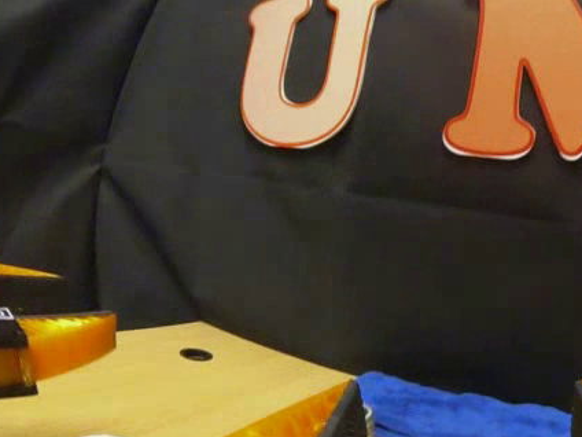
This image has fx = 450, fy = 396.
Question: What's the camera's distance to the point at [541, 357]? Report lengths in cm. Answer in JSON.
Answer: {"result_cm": 42.4}

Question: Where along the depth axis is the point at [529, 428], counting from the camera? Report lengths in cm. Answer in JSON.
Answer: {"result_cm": 36.8}

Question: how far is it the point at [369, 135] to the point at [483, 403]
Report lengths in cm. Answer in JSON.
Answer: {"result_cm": 40.3}

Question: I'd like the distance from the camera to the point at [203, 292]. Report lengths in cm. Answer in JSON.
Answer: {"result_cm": 77.9}

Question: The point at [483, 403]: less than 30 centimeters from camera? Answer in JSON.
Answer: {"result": false}

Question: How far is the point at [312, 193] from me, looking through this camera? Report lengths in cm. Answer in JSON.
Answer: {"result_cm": 62.2}

